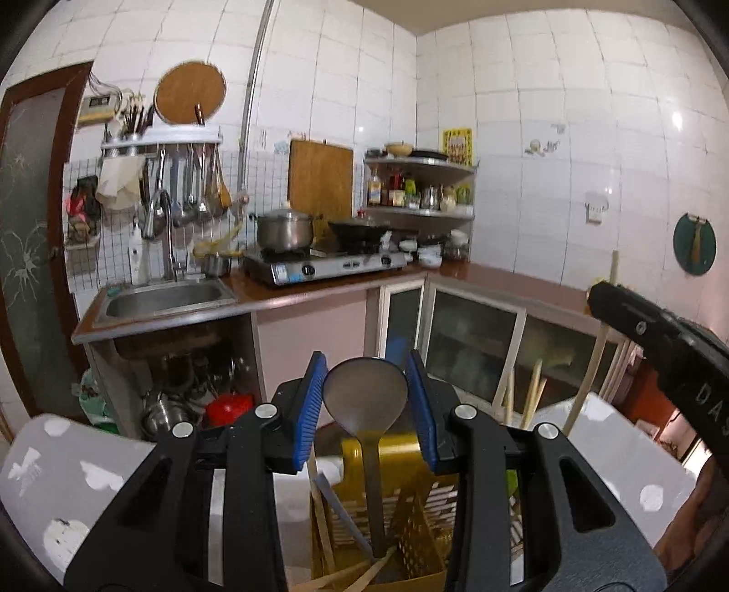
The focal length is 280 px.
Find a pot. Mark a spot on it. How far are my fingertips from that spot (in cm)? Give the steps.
Where the fingertips would meet: at (363, 363), depth ~ 13.1 cm
Pot: at (282, 231), depth ~ 107.6 cm
Ahead = object depth - fingertip depth = 107.6 - 13.1 = 94.5 cm
Right of the fingertips ~ -32.7 cm
Down from the fingertips ~ -27.0 cm
Straight-line distance = sqrt(ahead**2 + right**2 + down**2) = sqrt(94.5**2 + (-32.7)**2 + (-27.0)**2) = 103.6 cm
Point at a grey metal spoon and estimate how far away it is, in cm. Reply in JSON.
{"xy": [365, 391], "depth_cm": 10.6}
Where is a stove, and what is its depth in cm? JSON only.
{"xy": [325, 262], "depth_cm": 110.1}
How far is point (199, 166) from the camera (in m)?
1.044
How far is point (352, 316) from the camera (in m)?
1.248
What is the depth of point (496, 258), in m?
1.700
